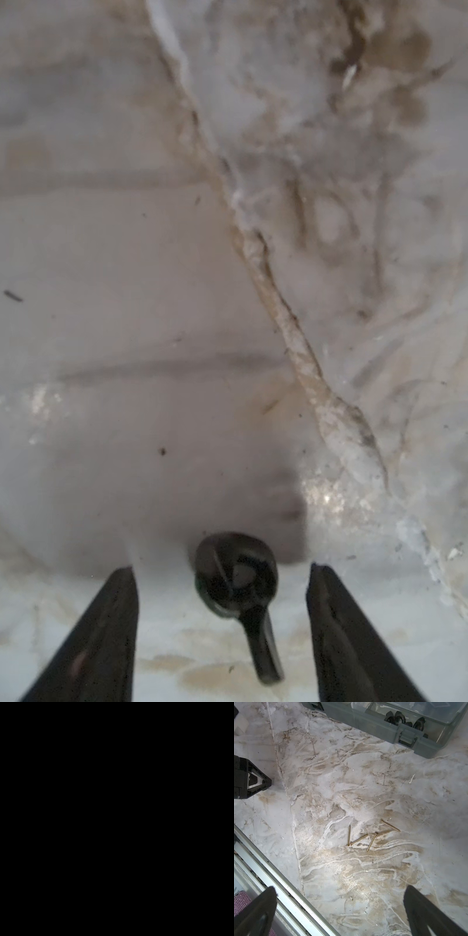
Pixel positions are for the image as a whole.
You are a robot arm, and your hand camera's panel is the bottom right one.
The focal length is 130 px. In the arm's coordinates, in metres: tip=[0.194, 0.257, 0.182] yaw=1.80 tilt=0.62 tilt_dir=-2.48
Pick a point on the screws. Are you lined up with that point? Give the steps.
Screws: at (371, 842)
Going straight down, the gripper lands at: (364, 853)
Offset right in the picture: about 0.015 m
Offset up in the picture: about 0.020 m
Picture right, in the arm's axes = (cos(yaw), sin(yaw)) = (cos(1.80), sin(1.80)) = (-0.227, 0.974)
Picture up, in the arm's axes = (-sin(yaw), cos(yaw)) = (-0.974, -0.227)
Move = offset right * picture right + offset up * picture up = 0.015 * (-0.227, 0.974) + 0.020 * (-0.974, -0.227) = (-0.023, 0.010) m
Target = tip + move = (0.194, 0.257) + (-0.023, 0.010) = (0.171, 0.267) m
Length of the move = sqrt((-0.023)^2 + 0.010^2) = 0.025 m
Lined up (within 0.02 m)? 0.025 >= 0.02, so no
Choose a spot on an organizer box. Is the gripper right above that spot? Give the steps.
Organizer box: at (358, 720)
Going straight down, the gripper lands at: (364, 853)
Offset right in the picture: about -0.001 m
Offset up in the picture: about 0.222 m
Picture right, in the arm's axes = (cos(yaw), sin(yaw)) = (cos(1.80), sin(1.80)) = (-0.227, 0.974)
Picture up, in the arm's axes = (-sin(yaw), cos(yaw)) = (-0.974, -0.227)
Move = offset right * picture right + offset up * picture up = -0.001 * (-0.227, 0.974) + 0.222 * (-0.974, -0.227) = (-0.216, -0.051) m
Target = tip + move = (0.194, 0.257) + (-0.216, -0.051) = (-0.022, 0.206) m
Length of the move = sqrt((-0.216)^2 + (-0.051)^2) = 0.222 m
Lined up (within 0.02 m)? 0.222 >= 0.02, so no
